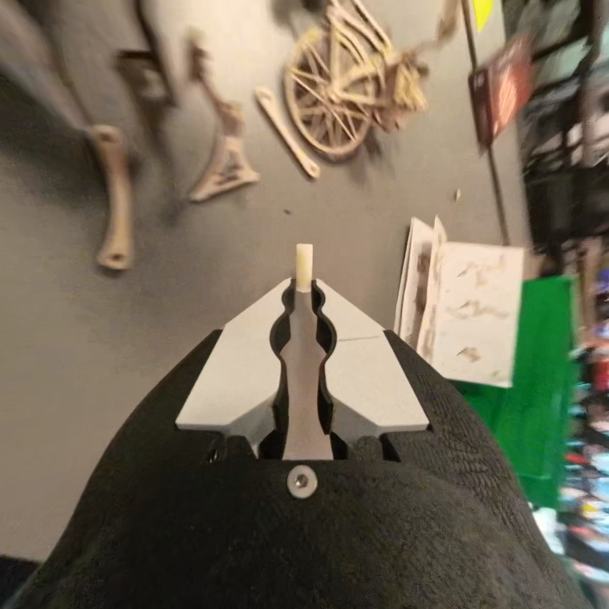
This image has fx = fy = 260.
Between pixel (46, 572) and the short cream peg at (303, 267), what's the distance (meters)? A rough figure will do.
Answer:
0.13 meters
Between the bicycle at (346, 92) and pixel (595, 171), what's the distance (meters)? A rough figure will do.
Answer:
2.09 meters
Between pixel (126, 152) and pixel (342, 24), what's the distance (meters)? A rough figure will do.
Answer:
0.16 meters
Between pixel (471, 29) and pixel (559, 333), what's the distance (meters)? A rough figure will do.
Answer:
0.41 meters
What's the range from the camera to the bicycle at (346, 92) (meters)? A rough figure will do.
Answer:
0.17 meters
Between the short cream peg at (303, 267) and pixel (559, 333), which is at greater depth?
Answer:
pixel (559, 333)
